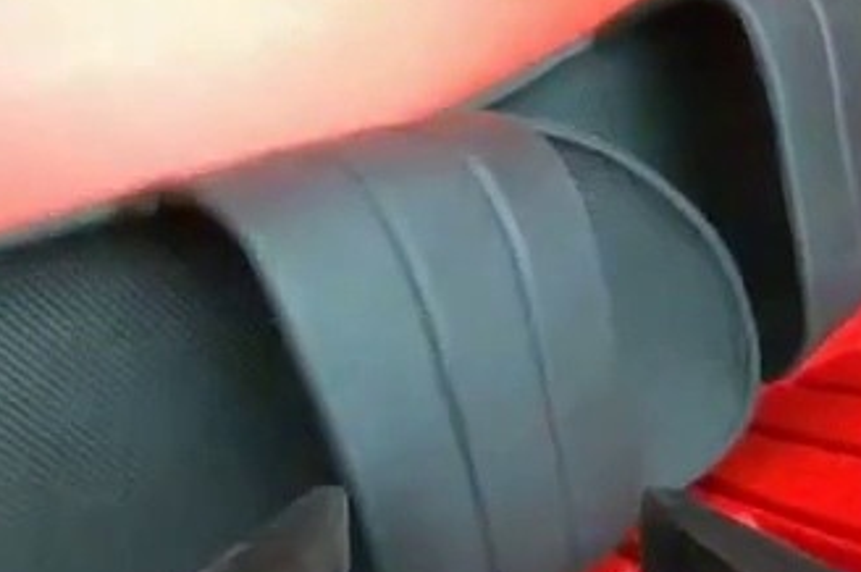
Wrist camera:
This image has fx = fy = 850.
Question: Check: the black slide located at (788, 80) lies to the left of the end effector?
Answer: No

Question: Approach-axis distance from fingertips to the black slide located at (788, 80), please. Give it in centimeters.
Answer: 8.6 centimetres

Question: Need the vertical delta between the gripper's pointing axis and the black slide located at (788, 80) in tool coordinates. Give it in centimeters.
Answer: 5.1 centimetres up

